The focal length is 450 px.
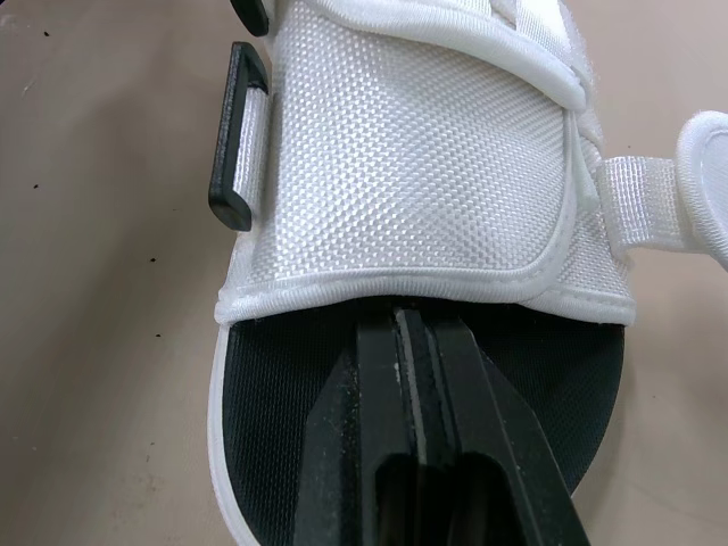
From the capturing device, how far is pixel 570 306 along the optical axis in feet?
0.330

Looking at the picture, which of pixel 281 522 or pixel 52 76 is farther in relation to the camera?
pixel 52 76

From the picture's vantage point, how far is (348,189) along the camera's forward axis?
8.2 cm

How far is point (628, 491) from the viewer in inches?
4.70

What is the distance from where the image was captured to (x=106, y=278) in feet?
0.396

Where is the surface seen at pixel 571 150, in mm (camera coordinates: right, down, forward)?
(50, -30, 106)

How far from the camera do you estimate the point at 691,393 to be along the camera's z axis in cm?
13.8

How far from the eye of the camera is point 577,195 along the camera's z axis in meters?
0.106

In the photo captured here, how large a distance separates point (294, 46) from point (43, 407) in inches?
3.95

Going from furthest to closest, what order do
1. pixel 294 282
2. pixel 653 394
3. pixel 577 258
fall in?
1. pixel 653 394
2. pixel 577 258
3. pixel 294 282

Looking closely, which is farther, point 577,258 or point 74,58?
point 74,58

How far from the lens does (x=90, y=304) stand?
0.117 meters

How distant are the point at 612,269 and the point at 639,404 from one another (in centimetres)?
5.1

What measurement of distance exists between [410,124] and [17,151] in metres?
0.127

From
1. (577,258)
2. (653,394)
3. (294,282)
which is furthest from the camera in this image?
(653,394)

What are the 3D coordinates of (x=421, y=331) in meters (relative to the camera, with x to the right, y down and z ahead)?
(0.010, 0.010, 0.079)

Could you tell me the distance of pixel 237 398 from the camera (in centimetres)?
9.1

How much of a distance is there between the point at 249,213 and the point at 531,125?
0.217 ft

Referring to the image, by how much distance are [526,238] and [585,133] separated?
0.043 metres

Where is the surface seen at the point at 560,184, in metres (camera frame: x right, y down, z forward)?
(0.045, -0.021, 0.101)

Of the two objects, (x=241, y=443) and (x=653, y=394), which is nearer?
(x=241, y=443)

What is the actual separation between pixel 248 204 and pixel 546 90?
0.073m

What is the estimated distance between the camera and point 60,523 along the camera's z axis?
0.093m
